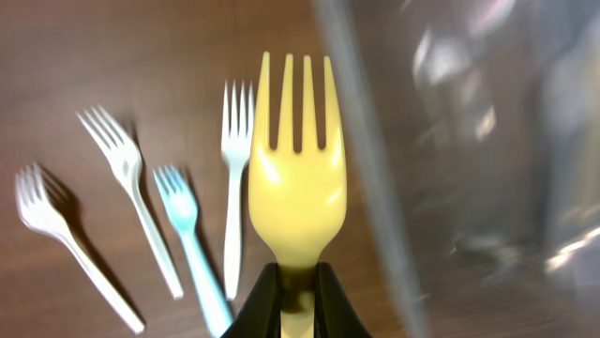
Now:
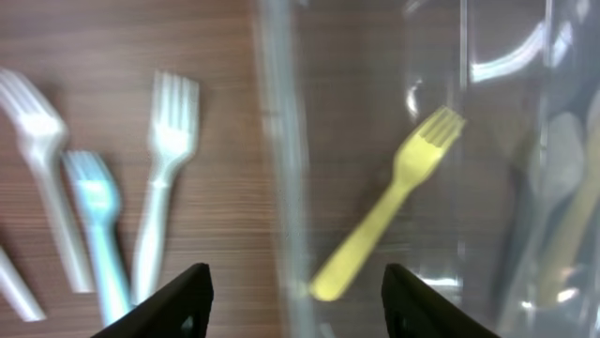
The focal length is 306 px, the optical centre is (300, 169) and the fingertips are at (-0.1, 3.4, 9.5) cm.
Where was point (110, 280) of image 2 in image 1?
[203, 280]
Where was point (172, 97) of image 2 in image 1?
[239, 107]
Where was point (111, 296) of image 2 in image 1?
[206, 294]
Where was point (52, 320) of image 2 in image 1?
[152, 329]
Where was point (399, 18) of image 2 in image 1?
out of view
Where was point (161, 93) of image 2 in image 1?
[229, 105]
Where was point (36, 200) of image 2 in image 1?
[124, 223]
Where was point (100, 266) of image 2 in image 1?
[193, 269]
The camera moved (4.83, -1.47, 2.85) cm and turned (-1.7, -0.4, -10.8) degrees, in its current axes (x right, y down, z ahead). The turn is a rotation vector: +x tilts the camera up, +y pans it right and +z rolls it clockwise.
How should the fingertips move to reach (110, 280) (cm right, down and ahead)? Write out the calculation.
Same point in image 1: (203, 280)
Lens distortion: small
With the camera's turn undone = (203, 280) rotated by (1.7, 0.4, 10.8) degrees = (188, 250)
Parallax in x = 188 - 110 = 78 px
Pixels from centre = 188 - 300 = -112 px
Depth = (focal length * move right - pixels from centre * move ahead) / parallax = (306 * 4.83 - (-112) * 2.85) / 78 = (1477.98 - (-319.2)) / 78 = 1797.18 / 78 = 23.0 cm
Right of the camera ≈ -14.5 cm
Down from the camera ≈ 8.5 cm
From the fingertips = (right, down, depth) - fingertips = (-14.5, 8.5, 23.0) - (-0.1, 3.4, 9.5) = (-14.4, 5.1, 13.5) cm
Would closing now pinch that exact spot? no
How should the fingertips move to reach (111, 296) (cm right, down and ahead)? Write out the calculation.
Same point in image 1: (206, 294)
Lens distortion: small
With the camera's turn undone = (206, 294) rotated by (1.7, 0.4, 10.8) degrees = (189, 264)
Parallax in x = 189 - 111 = 78 px
Pixels from centre = 189 - 300 = -111 px
Depth = (focal length * move right - pixels from centre * move ahead) / parallax = (306 * 4.83 - (-111) * 2.85) / 78 = (1477.98 - (-316.35)) / 78 = 1794.33 / 78 = 23.0 cm
Right of the camera ≈ -14.4 cm
Down from the camera ≈ 9.7 cm
From the fingertips = (right, down, depth) - fingertips = (-14.4, 9.7, 23.0) - (-0.1, 3.4, 9.5) = (-14.3, 6.3, 13.5) cm
Would closing now pinch that exact spot? no
